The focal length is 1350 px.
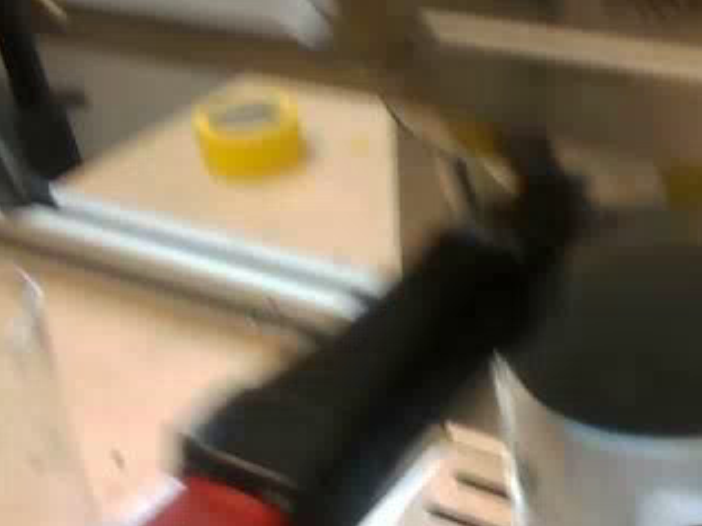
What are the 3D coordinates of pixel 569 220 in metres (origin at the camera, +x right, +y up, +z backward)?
(0.046, 0.009, -0.281)

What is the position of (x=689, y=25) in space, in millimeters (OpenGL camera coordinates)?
(48, 34, -193)

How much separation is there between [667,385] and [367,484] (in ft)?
0.261

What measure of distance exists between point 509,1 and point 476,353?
77 millimetres

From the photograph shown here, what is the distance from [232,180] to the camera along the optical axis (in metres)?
0.760

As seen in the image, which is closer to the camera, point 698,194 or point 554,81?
point 554,81

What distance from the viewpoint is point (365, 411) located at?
22.8 centimetres

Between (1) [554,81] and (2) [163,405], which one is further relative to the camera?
(2) [163,405]

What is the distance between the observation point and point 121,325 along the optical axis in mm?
642

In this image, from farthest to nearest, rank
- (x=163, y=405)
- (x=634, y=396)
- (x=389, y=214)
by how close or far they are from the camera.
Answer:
(x=389, y=214) > (x=163, y=405) > (x=634, y=396)

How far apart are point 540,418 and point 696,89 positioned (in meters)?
0.100

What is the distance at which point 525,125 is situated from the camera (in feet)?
0.722

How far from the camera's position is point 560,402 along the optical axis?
10.84 inches

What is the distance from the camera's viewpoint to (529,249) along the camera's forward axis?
27.4cm

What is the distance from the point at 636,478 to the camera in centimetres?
26.8

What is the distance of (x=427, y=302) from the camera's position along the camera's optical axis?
0.254m

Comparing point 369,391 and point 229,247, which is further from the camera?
point 229,247

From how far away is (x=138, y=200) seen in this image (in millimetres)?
751

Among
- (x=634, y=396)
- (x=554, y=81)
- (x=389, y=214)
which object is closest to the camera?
(x=554, y=81)

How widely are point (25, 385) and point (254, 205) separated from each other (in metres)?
0.306

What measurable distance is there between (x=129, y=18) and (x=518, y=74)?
8.4cm

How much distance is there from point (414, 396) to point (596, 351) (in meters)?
0.060

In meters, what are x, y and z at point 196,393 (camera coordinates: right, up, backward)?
(-0.065, -0.056, -0.586)
